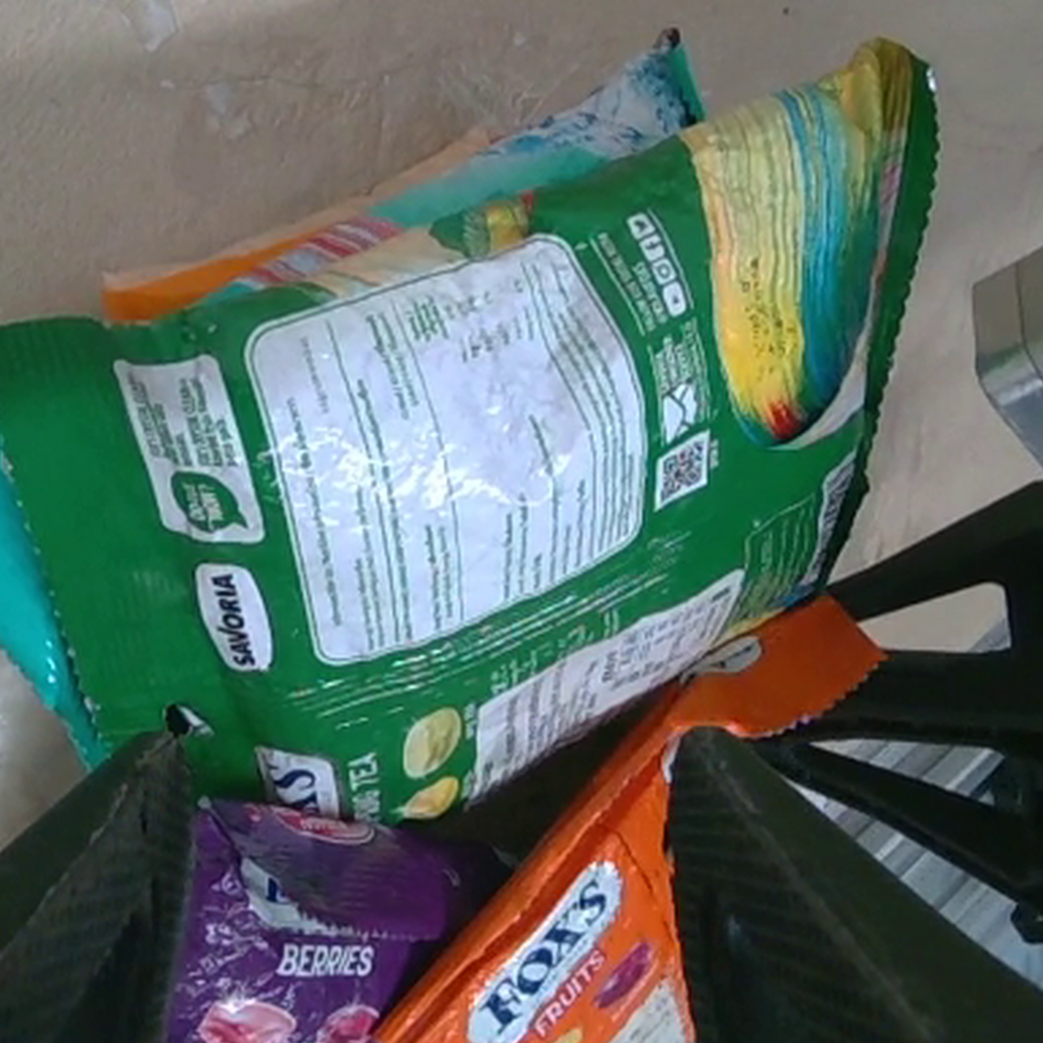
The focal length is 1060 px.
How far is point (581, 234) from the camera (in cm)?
16.1
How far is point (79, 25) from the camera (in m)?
0.179
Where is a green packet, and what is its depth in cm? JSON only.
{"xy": [386, 518], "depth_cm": 14.8}
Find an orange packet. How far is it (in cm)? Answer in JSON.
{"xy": [134, 293], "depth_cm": 16.8}
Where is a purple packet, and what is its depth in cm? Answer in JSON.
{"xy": [321, 917], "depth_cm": 16.8}
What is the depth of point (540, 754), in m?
0.209
